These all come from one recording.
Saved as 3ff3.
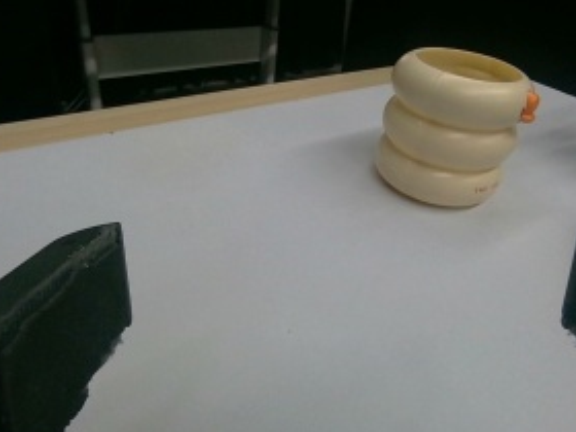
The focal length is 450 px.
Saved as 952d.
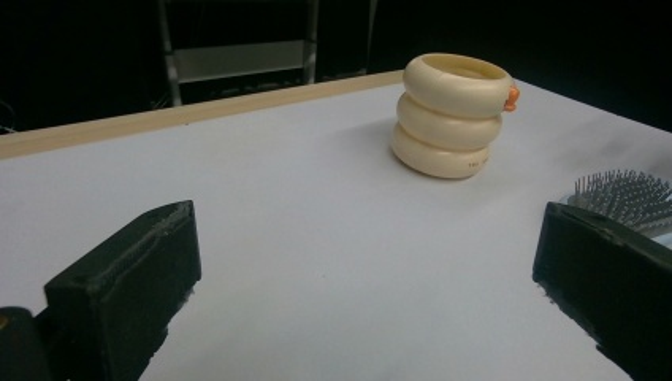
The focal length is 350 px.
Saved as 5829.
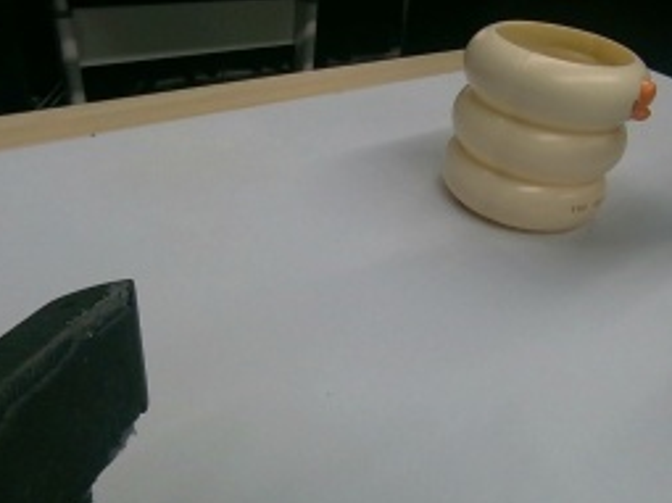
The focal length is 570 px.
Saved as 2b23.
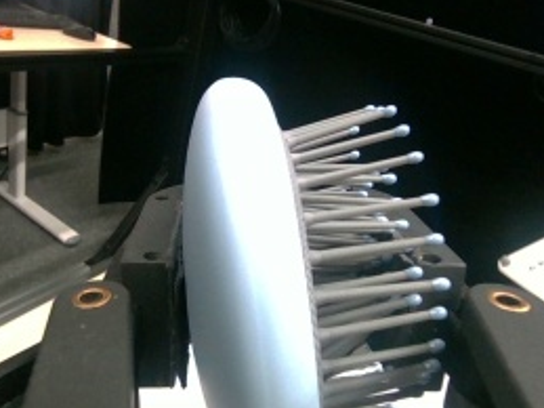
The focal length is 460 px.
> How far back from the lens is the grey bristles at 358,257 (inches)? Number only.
3.3
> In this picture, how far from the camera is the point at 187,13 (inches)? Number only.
55.1
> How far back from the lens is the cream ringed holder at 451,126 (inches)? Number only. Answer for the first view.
11.9
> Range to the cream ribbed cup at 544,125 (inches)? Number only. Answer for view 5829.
11.6
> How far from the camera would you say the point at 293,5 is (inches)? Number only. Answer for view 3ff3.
87.8
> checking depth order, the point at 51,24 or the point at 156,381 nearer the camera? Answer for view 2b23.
point at 156,381
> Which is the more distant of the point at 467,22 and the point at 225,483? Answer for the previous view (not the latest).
point at 467,22
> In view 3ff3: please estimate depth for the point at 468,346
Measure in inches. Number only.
9.2
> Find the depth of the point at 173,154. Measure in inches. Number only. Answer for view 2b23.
61.7
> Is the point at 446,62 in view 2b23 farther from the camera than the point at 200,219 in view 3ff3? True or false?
true
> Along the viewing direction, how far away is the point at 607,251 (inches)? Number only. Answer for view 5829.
13.0
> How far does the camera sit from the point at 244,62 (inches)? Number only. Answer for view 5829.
82.9
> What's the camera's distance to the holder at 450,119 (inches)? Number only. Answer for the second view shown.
12.0
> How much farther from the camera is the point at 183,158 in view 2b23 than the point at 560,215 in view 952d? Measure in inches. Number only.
59.3
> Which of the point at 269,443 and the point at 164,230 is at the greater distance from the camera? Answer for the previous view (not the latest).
point at 164,230
